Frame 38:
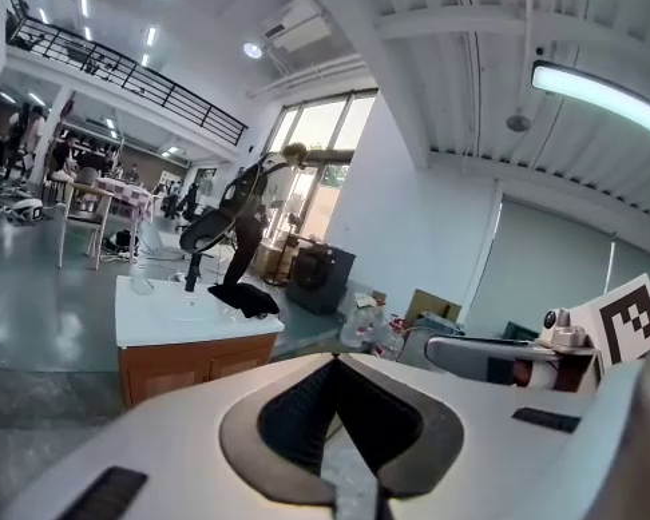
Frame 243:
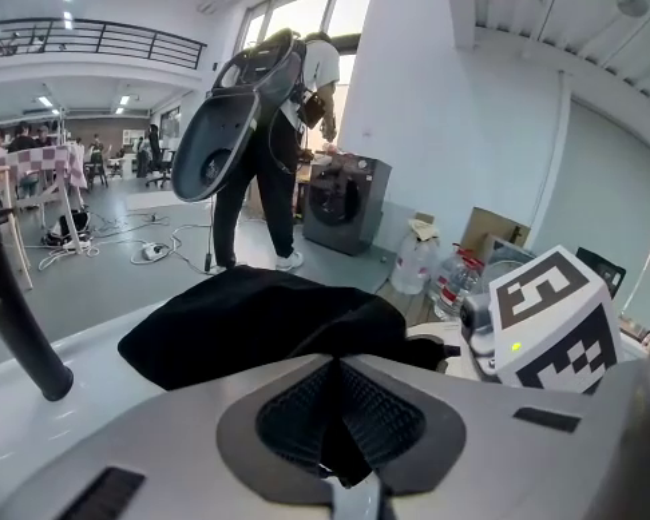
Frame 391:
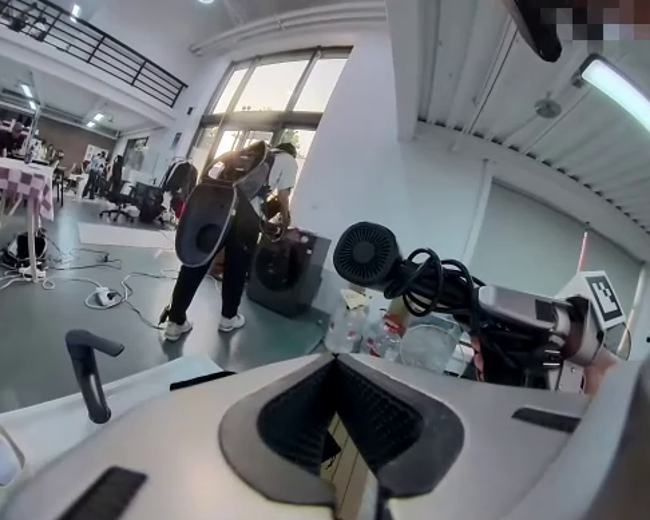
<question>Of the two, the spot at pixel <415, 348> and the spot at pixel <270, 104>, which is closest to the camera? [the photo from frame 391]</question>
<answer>the spot at pixel <415, 348></answer>
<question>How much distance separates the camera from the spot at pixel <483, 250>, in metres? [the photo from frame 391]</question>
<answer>2.04 metres</answer>
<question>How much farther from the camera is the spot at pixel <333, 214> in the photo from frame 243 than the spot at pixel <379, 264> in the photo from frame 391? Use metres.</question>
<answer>1.51 metres</answer>
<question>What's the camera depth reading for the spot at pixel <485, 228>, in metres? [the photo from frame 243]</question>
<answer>1.65 metres</answer>
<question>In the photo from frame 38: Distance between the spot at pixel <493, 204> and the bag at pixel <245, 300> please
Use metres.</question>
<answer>2.86 metres</answer>
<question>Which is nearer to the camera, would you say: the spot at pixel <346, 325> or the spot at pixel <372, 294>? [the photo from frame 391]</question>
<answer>the spot at pixel <346, 325></answer>
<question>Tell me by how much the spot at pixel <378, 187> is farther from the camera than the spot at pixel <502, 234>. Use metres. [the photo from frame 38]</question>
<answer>0.95 metres</answer>
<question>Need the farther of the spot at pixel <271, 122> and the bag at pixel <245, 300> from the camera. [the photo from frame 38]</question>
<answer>the spot at pixel <271, 122></answer>
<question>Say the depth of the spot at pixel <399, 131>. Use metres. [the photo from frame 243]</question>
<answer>1.87 metres</answer>
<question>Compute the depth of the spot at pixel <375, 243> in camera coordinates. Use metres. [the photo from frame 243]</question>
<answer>2.20 metres</answer>
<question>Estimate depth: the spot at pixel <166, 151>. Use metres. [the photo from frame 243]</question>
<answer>3.00 metres</answer>
